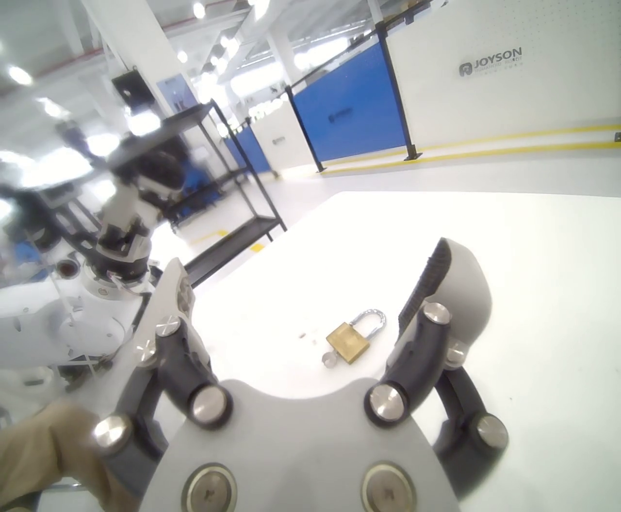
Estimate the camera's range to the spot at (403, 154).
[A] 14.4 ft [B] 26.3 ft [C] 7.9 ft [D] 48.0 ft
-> C
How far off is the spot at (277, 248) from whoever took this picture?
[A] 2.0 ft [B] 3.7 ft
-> A
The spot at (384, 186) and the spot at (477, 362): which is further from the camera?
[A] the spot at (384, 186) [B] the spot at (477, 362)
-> A
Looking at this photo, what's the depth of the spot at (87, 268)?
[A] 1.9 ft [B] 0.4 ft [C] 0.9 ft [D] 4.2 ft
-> C
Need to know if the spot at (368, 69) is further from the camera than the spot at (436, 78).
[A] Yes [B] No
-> A
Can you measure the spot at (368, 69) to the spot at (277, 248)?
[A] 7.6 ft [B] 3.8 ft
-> A
